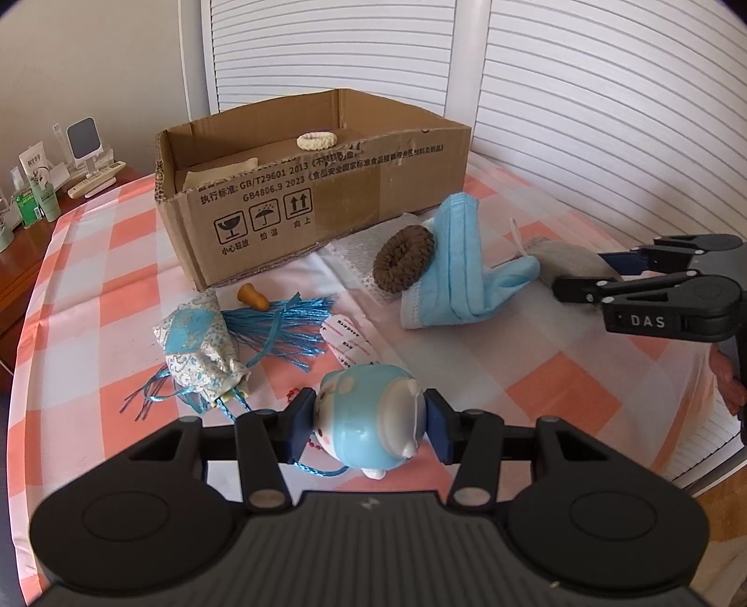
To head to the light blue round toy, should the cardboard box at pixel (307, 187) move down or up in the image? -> down
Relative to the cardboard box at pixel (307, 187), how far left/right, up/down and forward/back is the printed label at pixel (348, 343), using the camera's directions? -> right: 2.9cm, down: 10.3cm, back: 1.8cm
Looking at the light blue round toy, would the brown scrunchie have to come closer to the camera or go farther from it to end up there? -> closer
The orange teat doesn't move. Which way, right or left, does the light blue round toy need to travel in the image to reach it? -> left
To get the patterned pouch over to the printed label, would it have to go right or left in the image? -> right
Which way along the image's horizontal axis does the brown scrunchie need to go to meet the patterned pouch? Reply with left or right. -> left
